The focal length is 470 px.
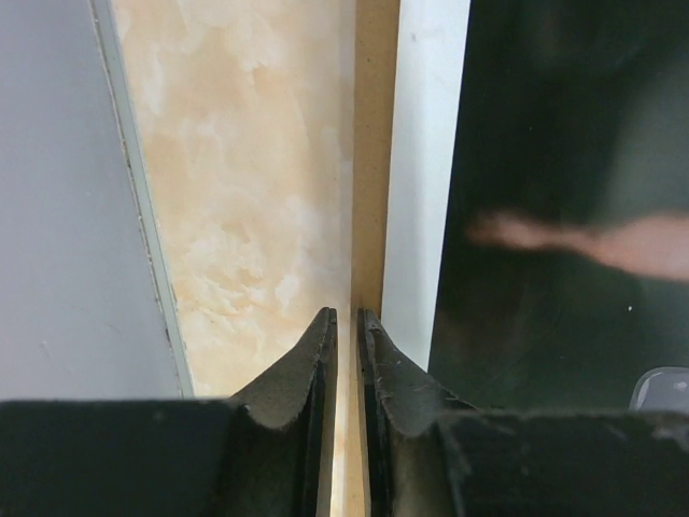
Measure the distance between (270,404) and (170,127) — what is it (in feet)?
0.399

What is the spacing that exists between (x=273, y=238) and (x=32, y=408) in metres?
0.129

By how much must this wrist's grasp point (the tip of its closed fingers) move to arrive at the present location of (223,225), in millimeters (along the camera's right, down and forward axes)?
(-44, -31, 18)

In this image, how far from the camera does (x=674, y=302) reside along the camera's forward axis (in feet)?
0.378

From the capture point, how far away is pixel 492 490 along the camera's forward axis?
0.096 ft

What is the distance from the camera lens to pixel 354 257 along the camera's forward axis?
147 millimetres

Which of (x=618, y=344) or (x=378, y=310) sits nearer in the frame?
(x=618, y=344)

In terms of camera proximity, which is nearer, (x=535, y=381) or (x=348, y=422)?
(x=535, y=381)

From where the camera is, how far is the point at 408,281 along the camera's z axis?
14.1 cm

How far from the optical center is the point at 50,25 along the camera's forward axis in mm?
198

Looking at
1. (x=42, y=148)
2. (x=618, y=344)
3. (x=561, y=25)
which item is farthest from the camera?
(x=42, y=148)

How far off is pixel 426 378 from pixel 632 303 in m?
0.067

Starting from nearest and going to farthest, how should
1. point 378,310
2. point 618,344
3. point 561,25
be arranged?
point 561,25 → point 618,344 → point 378,310

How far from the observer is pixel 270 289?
0.557 ft

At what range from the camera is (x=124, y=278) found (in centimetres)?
24.7

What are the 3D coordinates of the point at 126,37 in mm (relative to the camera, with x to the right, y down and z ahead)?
(-73, -74, 155)

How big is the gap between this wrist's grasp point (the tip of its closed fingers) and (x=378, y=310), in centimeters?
1.0

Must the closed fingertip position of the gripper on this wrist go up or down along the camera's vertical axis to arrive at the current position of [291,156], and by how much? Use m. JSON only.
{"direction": "up", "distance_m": 0.052}

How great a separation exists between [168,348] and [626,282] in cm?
24.8

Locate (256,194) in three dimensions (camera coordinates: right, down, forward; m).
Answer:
(-0.030, -0.022, 0.157)

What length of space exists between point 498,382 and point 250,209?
0.324ft

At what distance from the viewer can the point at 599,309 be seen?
0.402ft

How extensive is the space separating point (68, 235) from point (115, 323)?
55 mm

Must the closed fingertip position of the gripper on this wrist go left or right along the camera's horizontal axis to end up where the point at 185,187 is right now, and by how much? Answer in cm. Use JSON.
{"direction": "left", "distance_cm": 5.8}

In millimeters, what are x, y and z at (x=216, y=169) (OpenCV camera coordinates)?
(-44, -31, 160)

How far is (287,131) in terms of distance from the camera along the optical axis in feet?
0.474

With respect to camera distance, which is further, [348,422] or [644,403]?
[348,422]
